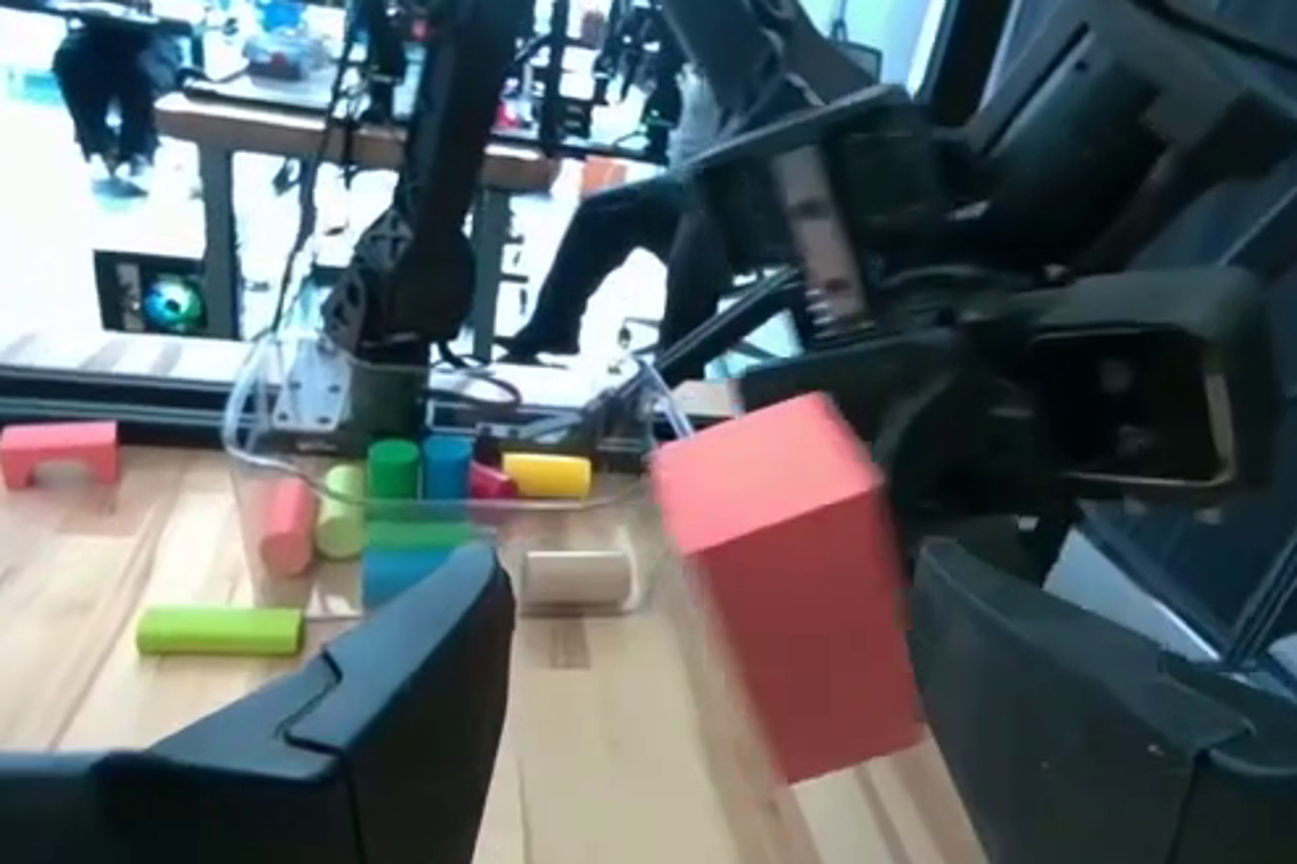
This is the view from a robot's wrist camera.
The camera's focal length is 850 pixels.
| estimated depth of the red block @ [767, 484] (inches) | 5.2 |
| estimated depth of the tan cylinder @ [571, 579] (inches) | 19.6 |
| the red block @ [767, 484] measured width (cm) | 3.0 |
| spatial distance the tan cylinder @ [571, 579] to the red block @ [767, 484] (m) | 0.376 |
